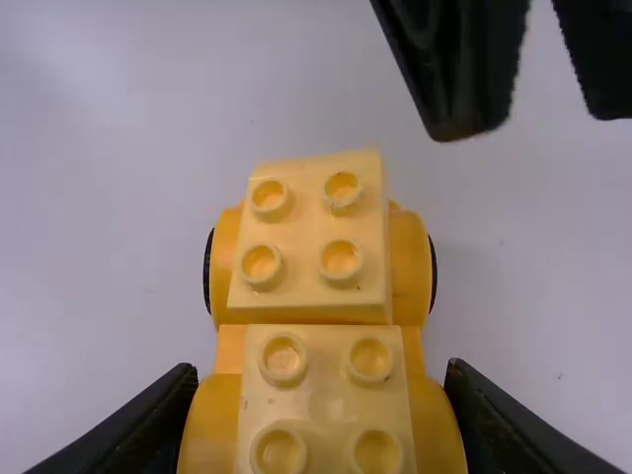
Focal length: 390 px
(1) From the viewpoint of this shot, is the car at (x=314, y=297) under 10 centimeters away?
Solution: Yep
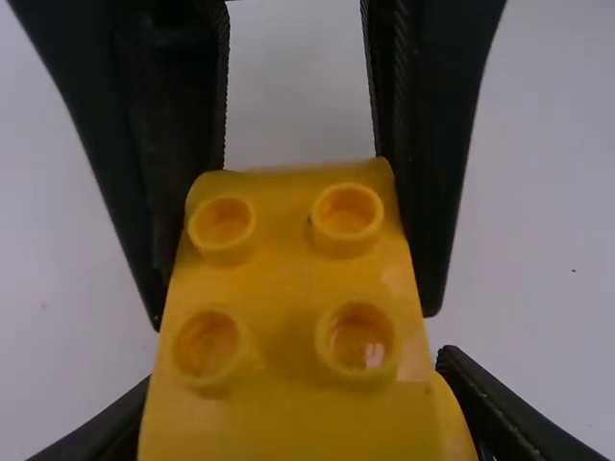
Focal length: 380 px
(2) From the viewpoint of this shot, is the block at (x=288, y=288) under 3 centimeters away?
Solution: Nope
